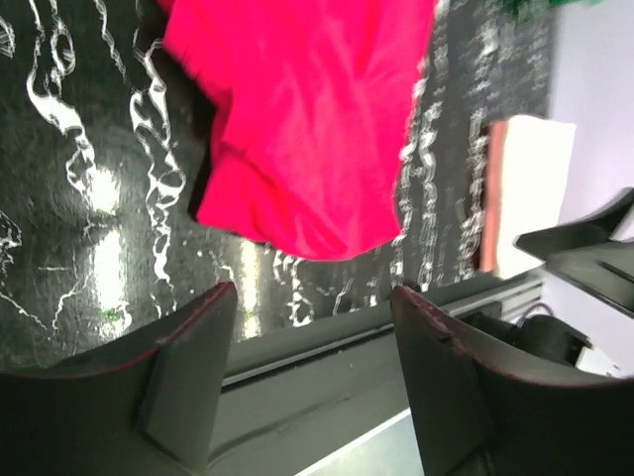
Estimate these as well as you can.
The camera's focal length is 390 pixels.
Input: How far is the pink cloth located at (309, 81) from my fingertips? Roughly is fine. Tell me briefly.
Output: About 8 inches from the pink cloth.
